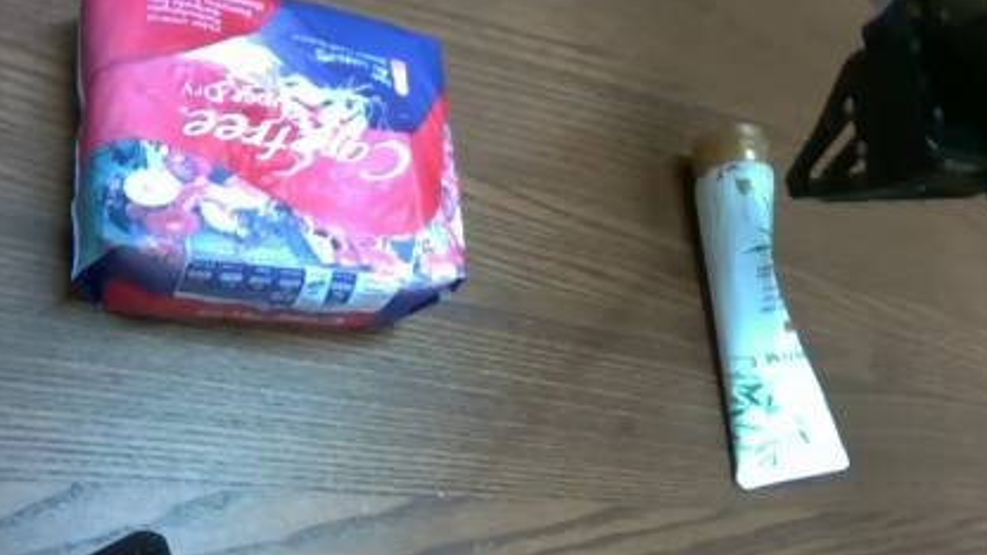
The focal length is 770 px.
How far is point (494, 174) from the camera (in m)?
0.395
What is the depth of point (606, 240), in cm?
42.5
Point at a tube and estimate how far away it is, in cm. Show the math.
Pixel: (788, 447)
Edges: (706, 132), (794, 477)
Size in the image = sqrt((794 - 706)^2 + (477 - 132)^2) = 356 px
True size: about 20.3 cm
Depth = focal length * true size / size in the image = 770 * 20.3 / 356 = 43.9 cm
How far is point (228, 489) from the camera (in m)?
0.273
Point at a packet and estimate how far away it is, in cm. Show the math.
Pixel: (266, 181)
Edges: (83, 127), (452, 147)
Size in the image = sqrt((452 - 83)^2 + (147 - 127)^2) = 370 px
True size: about 12.6 cm
Depth = focal length * true size / size in the image = 770 * 12.6 / 370 = 26.2 cm
